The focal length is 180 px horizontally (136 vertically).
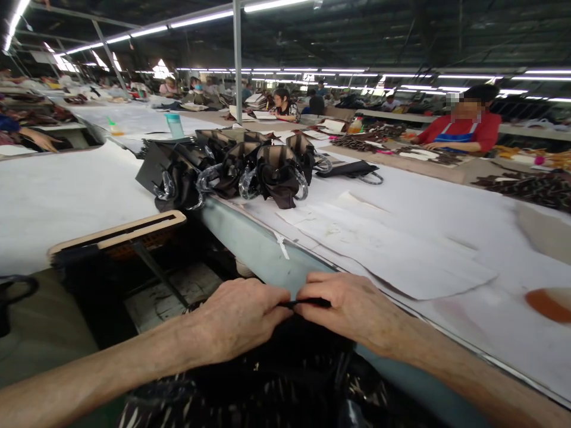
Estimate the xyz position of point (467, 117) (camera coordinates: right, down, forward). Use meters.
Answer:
(1.285, -0.917, 1.368)

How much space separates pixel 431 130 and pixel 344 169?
1.384 metres

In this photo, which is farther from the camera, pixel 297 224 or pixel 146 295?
pixel 146 295

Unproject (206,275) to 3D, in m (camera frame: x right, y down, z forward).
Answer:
(-0.443, 0.452, 1.021)

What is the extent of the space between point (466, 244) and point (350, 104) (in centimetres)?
534.3

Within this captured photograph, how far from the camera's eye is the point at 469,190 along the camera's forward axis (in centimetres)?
86.0

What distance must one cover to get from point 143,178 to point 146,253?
0.331 m

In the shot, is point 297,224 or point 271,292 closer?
point 271,292

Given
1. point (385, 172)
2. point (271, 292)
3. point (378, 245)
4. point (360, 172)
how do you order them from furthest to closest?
point (385, 172) → point (360, 172) → point (378, 245) → point (271, 292)

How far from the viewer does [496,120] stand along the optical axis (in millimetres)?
1335

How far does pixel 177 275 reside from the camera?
0.924m

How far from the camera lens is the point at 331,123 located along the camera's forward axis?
2.008m

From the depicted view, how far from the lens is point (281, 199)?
1.784 ft

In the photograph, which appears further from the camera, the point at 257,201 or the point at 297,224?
the point at 257,201

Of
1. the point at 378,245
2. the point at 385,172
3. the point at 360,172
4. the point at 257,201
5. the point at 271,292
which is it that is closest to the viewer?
the point at 271,292

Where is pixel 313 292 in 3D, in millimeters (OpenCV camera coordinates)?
(30, 114, 212)

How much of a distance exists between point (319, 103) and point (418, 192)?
5160 millimetres

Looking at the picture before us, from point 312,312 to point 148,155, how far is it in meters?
0.697

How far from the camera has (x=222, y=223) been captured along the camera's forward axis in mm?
561

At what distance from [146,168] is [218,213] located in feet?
1.029

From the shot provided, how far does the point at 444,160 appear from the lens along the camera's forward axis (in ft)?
4.159

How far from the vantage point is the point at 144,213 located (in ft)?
1.666

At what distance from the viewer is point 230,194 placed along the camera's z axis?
0.547 meters
